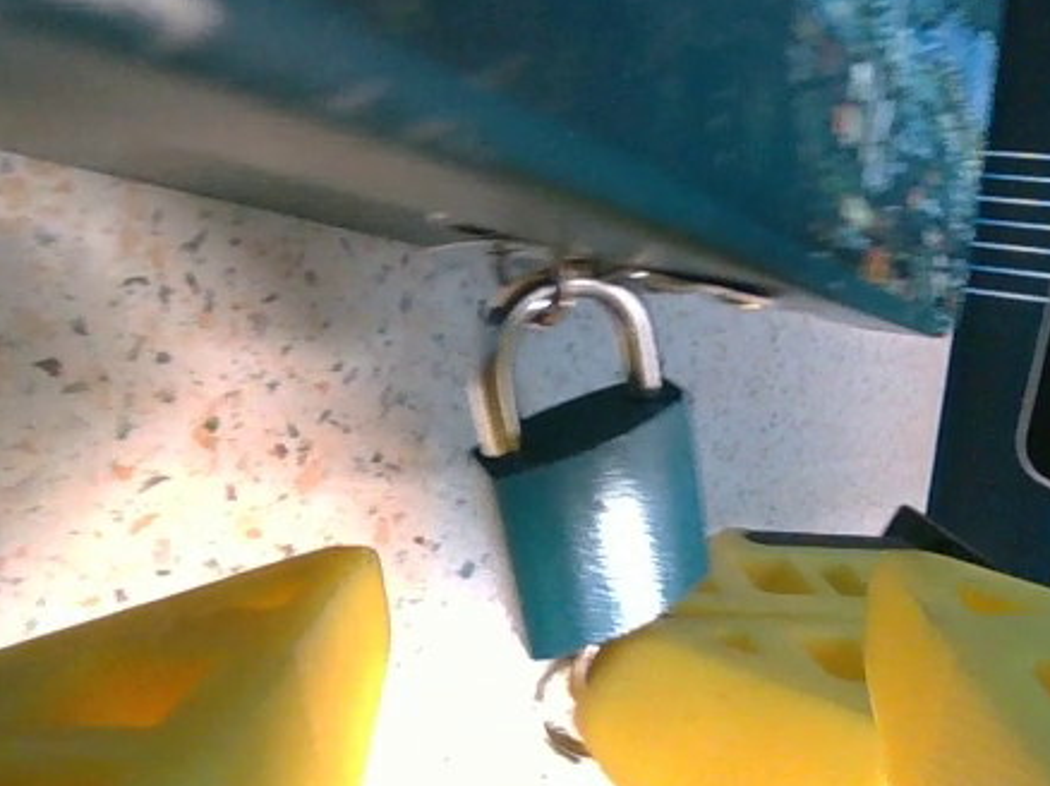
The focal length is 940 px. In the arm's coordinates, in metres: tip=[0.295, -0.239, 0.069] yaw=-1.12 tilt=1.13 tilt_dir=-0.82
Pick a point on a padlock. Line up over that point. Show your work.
Padlock: at (598, 490)
Going straight down, the gripper lands at: (532, 571)
Offset right in the picture ≈ 0.003 m
Offset up in the picture ≈ 0.009 m
Picture right, in the arm's axes = (cos(yaw), sin(yaw)) = (cos(-1.12), sin(-1.12)) = (0.436, -0.900)
Picture up, in the arm's axes = (-sin(yaw), cos(yaw)) = (0.900, 0.436)
Move = offset right × picture right + offset up × picture up = 0.003 × (0.436, -0.900) + 0.009 × (0.900, 0.436) = (0.009, 0.001) m
Target = tip + move = (0.295, -0.239) + (0.009, 0.001) = (0.304, -0.238) m
Distance to move = √(0.009² + 0.001²) = 0.009 m
Lined up to begin with (within 0.02 m)? 0.009 < 0.02, so yes
